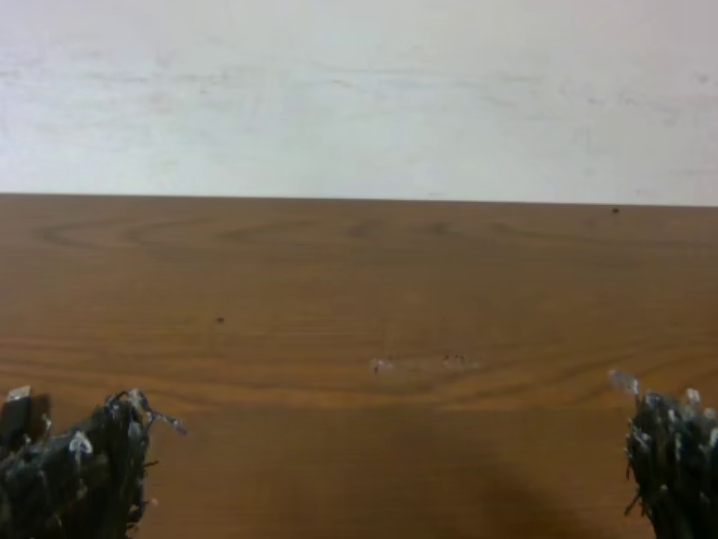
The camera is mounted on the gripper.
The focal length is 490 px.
Along the tool's pointing axis, how far past the tip is the black USB plug near column 14, row 413? -> 152 millimetres
Determine if the black USB plug near column 14, row 413 is positioned left of the end effector. (yes/no) -> yes
